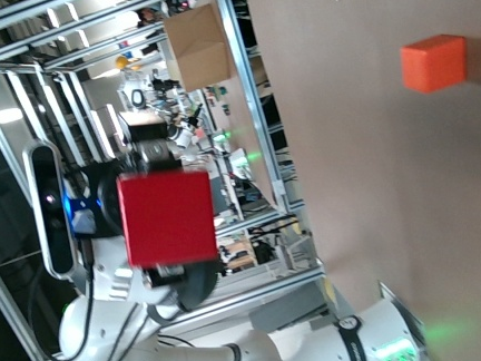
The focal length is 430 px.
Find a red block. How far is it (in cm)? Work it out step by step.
Pixel: (431, 61)
Edge pixels: (427, 39), (443, 87)
Size in pixels = √((443 − 427)² + (87 − 39)²) = 51 px
Real size ≈ 5.7 cm
Depth = focal length × real size ÷ size in pixels = 430 × 5.7 ÷ 51 = 48.1 cm
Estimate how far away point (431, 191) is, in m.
0.659
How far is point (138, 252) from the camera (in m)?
0.234
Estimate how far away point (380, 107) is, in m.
0.733
